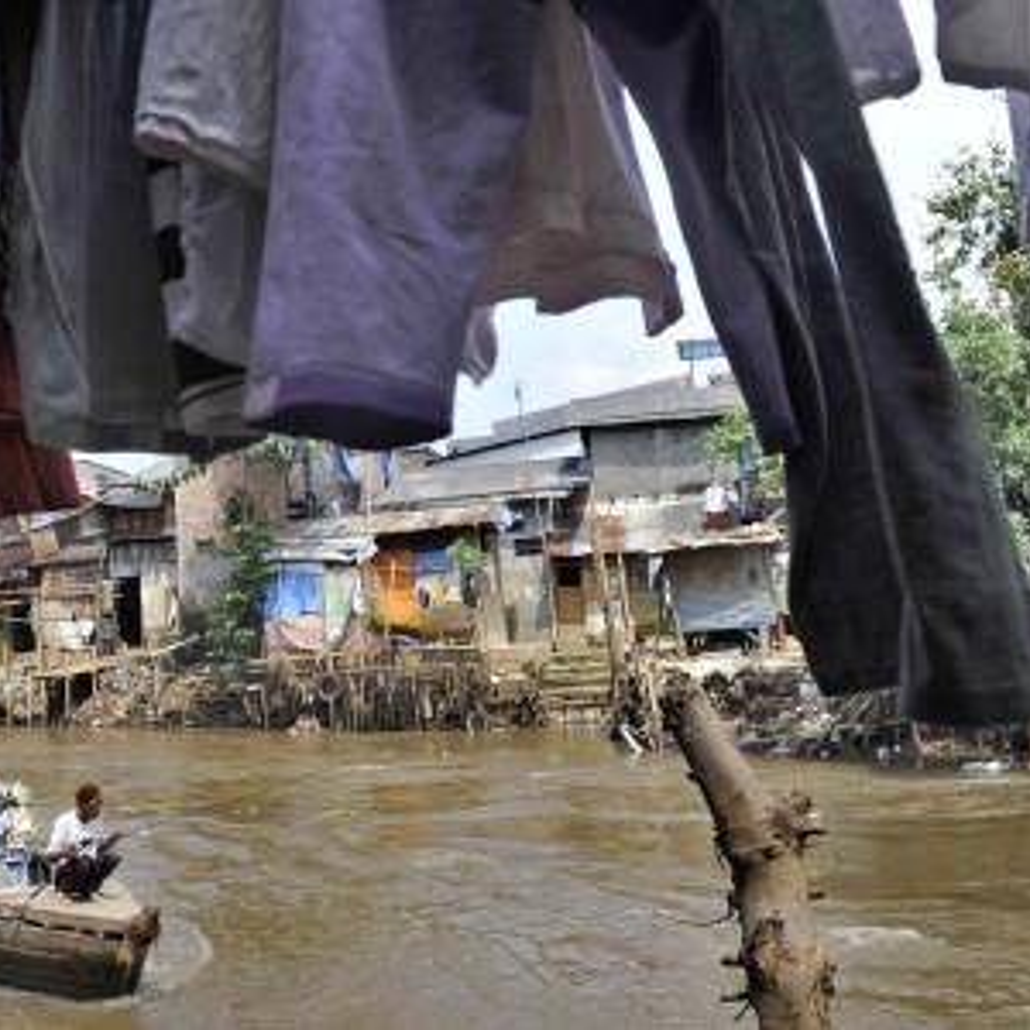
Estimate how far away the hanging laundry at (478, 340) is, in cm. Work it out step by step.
Opposite edges: (488, 306), (474, 384)
Actual span ~ 12.4 cm
Span in the image = sqrt((488 - 474)**2 + (384 - 306)**2) = 79 px
Focal length ~ 1380 px
Distance = focal length * actual span / span in the image = 1380 * 12.4 / 79 = 216.6 cm
